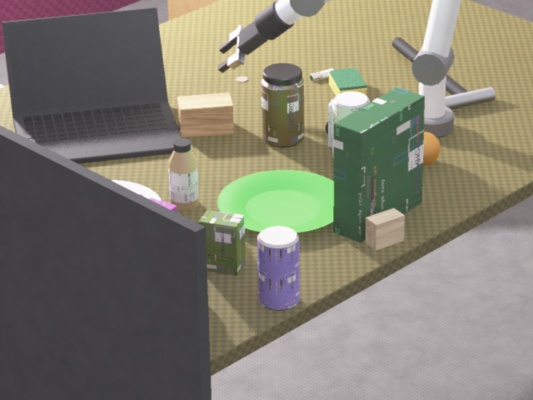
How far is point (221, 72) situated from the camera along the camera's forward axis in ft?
12.019

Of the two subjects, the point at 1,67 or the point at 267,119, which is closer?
the point at 267,119

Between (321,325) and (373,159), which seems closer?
(373,159)

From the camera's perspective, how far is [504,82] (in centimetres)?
377.6

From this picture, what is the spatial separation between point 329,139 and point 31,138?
0.556m

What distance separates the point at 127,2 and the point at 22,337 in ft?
9.853

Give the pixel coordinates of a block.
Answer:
[385, 228]

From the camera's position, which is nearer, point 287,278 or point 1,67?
point 287,278

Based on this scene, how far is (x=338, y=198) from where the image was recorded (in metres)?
3.227

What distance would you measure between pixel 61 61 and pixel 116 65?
10.6cm

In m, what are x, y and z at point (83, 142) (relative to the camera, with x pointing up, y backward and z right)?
(0.106, -3.550, -0.339)

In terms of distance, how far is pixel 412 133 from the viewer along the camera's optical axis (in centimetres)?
325.8

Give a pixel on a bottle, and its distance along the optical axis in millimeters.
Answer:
(183, 176), 3310 millimeters

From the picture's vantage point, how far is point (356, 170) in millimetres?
3174

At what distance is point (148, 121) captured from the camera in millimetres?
3624

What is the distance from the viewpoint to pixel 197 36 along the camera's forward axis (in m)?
3.997

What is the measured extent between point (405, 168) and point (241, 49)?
1.669ft

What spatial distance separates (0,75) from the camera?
5.686 m

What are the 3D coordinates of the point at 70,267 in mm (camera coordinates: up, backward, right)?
(-109, -3065, -314)
